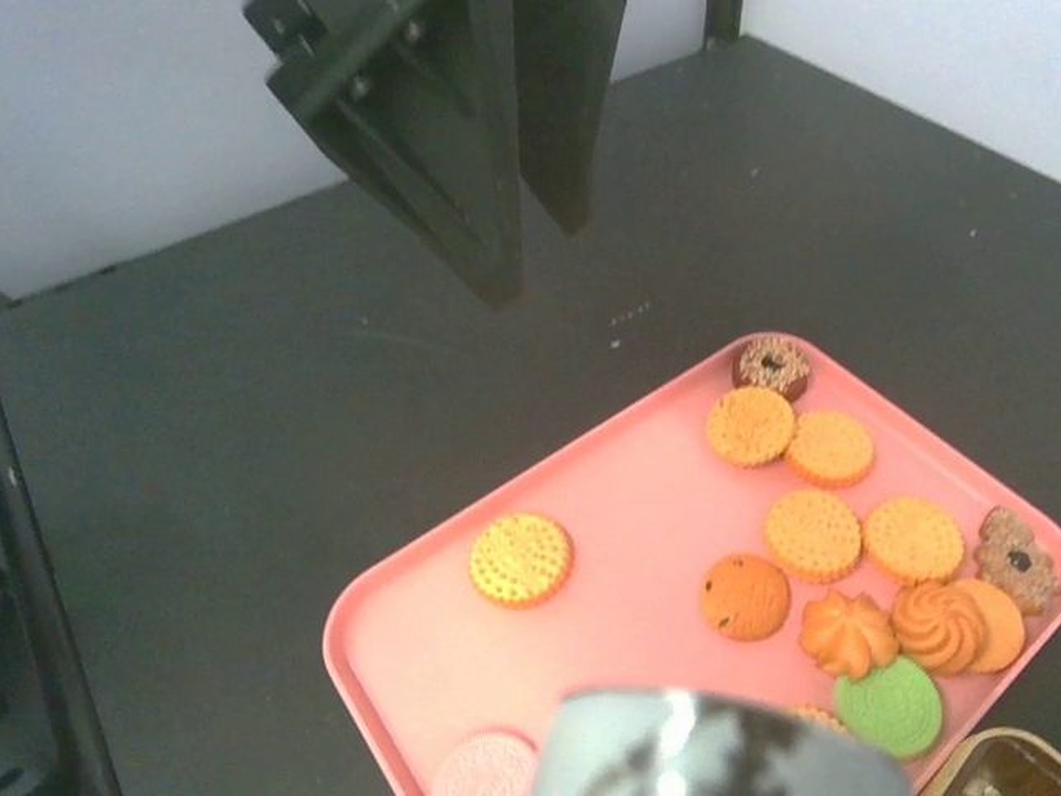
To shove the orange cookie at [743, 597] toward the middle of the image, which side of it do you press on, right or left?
right

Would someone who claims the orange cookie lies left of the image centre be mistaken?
yes

